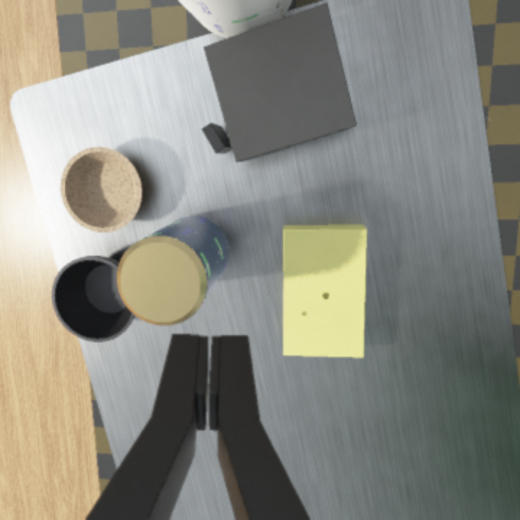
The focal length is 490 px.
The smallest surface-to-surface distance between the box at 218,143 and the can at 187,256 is 0.060 metres.
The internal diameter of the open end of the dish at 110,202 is 0.067 metres.
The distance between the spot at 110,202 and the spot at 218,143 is 0.133 metres.
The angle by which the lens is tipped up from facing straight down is 13°.
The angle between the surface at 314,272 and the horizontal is 0°.
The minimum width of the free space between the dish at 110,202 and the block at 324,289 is 0.127 metres.
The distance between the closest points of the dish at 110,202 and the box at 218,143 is 0.071 metres.
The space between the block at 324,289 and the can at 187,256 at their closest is 0.050 metres.
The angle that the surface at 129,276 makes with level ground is 1°.
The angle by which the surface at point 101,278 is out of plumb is 90°.
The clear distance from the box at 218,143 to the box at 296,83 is 0.004 metres.
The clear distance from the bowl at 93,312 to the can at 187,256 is 0.021 metres.
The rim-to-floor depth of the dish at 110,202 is 0.023 metres.
